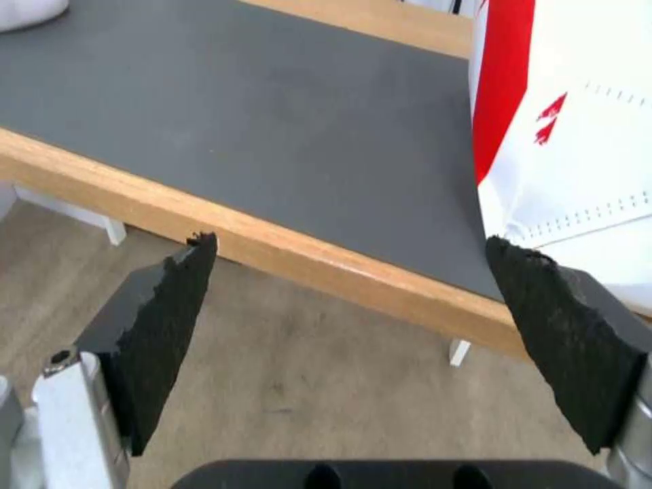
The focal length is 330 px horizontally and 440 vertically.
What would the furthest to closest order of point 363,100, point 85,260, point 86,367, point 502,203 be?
point 85,260 > point 363,100 > point 502,203 > point 86,367

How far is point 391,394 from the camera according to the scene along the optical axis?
42.03 inches

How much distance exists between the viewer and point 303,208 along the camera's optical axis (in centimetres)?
26.3

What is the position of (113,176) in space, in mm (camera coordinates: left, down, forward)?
(171, -41, 259)

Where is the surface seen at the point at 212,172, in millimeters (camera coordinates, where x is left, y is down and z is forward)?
(97, -45, 274)

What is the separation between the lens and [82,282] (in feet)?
3.676

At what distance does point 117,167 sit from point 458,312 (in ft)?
0.913

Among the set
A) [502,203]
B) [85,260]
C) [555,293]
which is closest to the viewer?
[555,293]

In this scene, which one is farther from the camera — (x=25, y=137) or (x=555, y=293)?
(x=25, y=137)

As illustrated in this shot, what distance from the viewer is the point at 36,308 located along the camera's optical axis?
40.70 inches

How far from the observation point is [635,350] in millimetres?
73

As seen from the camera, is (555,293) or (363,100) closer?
(555,293)

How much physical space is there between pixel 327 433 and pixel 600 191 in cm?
88.9

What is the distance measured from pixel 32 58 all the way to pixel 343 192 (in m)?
0.368

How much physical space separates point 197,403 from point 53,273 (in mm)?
656

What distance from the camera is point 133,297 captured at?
0.270 ft

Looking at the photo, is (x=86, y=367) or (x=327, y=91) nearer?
(x=86, y=367)

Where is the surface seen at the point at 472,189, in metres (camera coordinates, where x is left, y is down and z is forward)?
(-0.133, -0.038, 0.307)

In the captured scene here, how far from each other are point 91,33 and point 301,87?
28.1 centimetres

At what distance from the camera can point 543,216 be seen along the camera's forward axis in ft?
0.715

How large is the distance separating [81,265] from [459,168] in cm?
131.9

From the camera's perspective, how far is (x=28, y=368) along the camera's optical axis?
92.1cm

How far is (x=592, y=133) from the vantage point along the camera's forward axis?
19.0 cm
